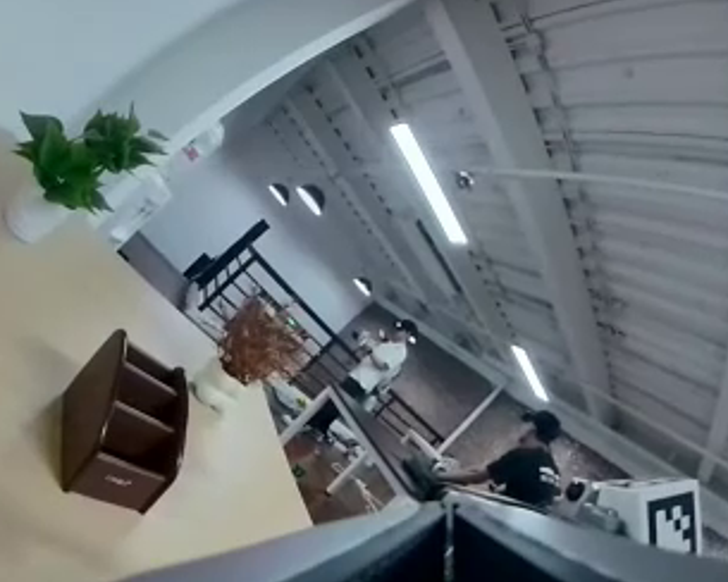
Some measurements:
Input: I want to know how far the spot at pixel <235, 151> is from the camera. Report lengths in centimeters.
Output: 426.2 centimeters or so.
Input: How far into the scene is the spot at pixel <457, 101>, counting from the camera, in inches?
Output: Its depth is about 97.5 inches.
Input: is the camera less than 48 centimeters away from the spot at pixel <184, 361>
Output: no
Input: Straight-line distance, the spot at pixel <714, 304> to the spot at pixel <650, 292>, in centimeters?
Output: Best guess: 47.9 centimeters.
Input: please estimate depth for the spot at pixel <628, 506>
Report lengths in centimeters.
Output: About 16.7 centimeters.
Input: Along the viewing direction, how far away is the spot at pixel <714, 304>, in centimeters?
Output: About 161.4 centimeters from the camera.
